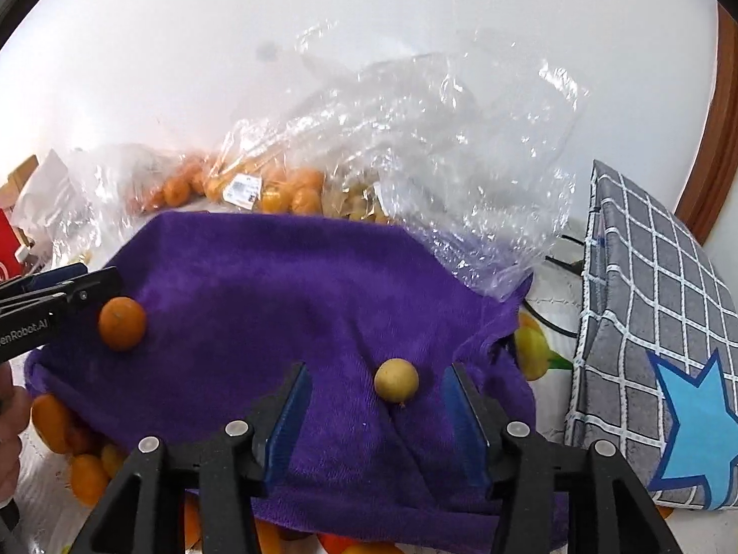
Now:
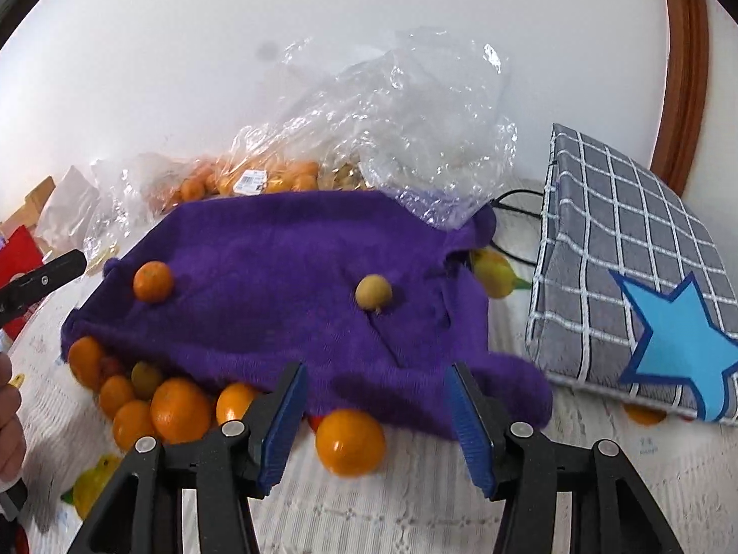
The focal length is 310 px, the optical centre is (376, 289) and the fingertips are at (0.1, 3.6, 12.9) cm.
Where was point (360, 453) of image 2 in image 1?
out of view
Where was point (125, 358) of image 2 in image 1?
[92, 432]
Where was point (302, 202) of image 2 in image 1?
[305, 231]
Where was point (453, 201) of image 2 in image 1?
[493, 257]
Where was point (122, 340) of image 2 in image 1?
[85, 401]
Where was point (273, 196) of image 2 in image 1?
[270, 217]
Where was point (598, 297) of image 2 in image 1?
[635, 386]
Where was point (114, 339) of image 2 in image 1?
[76, 399]
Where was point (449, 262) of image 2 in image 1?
[492, 350]
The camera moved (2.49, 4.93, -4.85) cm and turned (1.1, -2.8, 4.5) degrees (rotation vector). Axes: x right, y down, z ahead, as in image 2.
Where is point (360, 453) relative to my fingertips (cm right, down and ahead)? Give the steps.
Same point in image 1: out of view, so can't triangulate
Depth by eye: about 12.4 cm
Right of the camera: about -0.7 cm
Down from the camera: about 7.3 cm
Offset = (right, down, depth) - fingertips = (-0.7, 7.3, 12.4) - (0.1, 3.6, 12.9) = (-0.8, 3.7, -0.5) cm
Between the fingers? no
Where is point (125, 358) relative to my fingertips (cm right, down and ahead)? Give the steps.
Same point in image 1: (92, 432)
Lens distortion: too large to triangulate
Depth by eye: about 16.6 cm
Right of the camera: about -18.2 cm
Down from the camera: about 5.0 cm
Offset = (right, down, depth) - fingertips = (-18.2, 5.0, 16.6) - (0.1, 3.6, 12.9) = (-18.3, 1.4, 3.7) cm
Between the fingers? no
